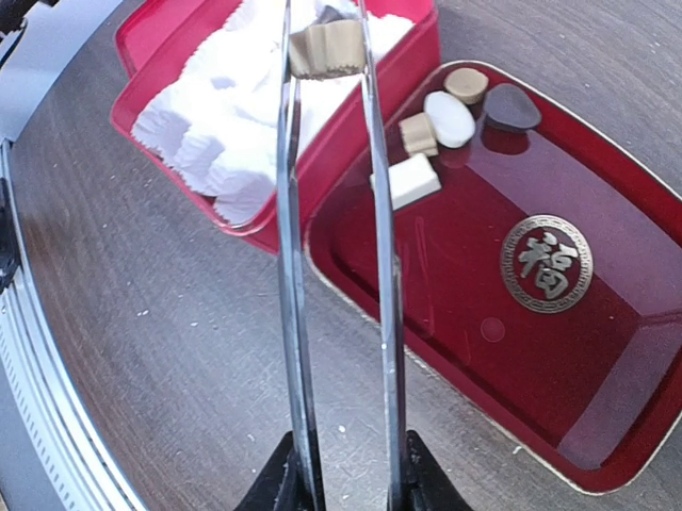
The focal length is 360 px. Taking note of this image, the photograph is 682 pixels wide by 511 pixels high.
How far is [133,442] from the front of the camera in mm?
226

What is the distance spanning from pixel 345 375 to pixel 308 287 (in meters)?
0.056

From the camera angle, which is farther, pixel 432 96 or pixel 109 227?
pixel 109 227

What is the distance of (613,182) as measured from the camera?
17.5 centimetres

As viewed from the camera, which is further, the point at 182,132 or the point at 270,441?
the point at 182,132

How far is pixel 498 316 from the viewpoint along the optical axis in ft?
0.596

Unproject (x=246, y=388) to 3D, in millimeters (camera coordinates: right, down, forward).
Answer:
(-63, 86, 212)

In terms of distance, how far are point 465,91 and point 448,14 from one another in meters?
0.096

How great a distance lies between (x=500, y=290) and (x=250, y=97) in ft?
0.699

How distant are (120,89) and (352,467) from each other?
0.422 meters

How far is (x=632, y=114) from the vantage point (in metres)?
0.180

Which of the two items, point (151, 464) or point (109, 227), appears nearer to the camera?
point (151, 464)

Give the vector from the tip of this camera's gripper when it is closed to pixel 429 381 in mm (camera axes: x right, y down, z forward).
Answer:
(44, 16, 94)

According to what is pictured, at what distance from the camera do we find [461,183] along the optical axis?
0.663ft

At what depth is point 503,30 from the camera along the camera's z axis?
21.7 centimetres

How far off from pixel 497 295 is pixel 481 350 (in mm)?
31

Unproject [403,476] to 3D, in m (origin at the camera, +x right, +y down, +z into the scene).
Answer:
(0.012, 0.049, 0.068)

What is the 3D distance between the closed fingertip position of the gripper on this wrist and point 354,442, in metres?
0.111

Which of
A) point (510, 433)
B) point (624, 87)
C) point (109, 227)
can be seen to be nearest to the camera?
point (510, 433)

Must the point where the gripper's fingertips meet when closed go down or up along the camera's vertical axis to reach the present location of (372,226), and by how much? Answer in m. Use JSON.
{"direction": "up", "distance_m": 0.070}

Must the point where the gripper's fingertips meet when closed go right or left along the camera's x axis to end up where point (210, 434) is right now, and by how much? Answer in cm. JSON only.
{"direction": "left", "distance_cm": 9.4}

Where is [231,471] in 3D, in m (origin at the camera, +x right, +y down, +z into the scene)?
(-0.076, 0.146, 0.203)

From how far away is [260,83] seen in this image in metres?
0.243

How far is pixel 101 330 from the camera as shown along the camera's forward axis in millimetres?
256

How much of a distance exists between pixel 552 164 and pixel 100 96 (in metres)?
0.461

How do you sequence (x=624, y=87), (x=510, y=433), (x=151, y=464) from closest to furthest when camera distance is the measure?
(x=510, y=433)
(x=624, y=87)
(x=151, y=464)

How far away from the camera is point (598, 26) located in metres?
0.198
